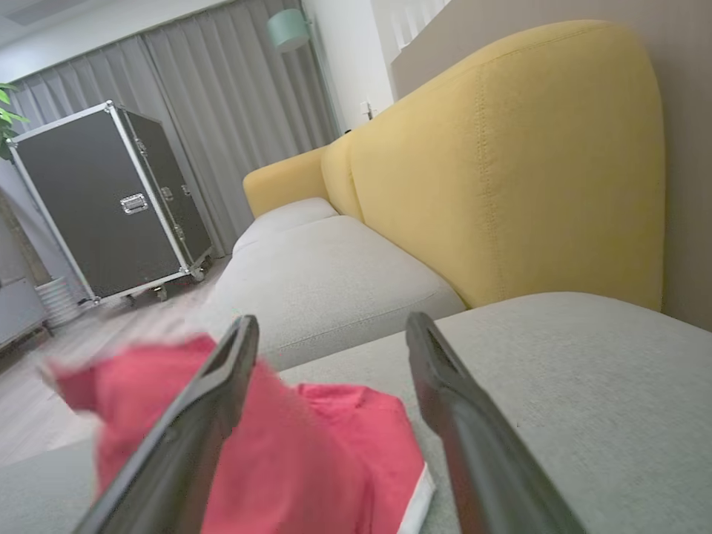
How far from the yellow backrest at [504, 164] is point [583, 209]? Approximately 0.14 m
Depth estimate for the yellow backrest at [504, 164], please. Approximately 0.53 m
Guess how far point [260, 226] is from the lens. Approximately 2.05 m
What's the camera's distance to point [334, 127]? Approximately 3.52 m
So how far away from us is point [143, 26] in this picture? Approximately 3.01 m
